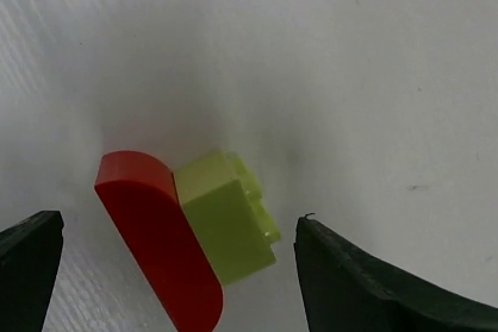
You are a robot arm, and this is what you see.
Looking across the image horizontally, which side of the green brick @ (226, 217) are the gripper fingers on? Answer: left
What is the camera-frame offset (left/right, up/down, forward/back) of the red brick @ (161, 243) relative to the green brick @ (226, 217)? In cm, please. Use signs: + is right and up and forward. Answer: [-1.9, -0.8, 0.1]
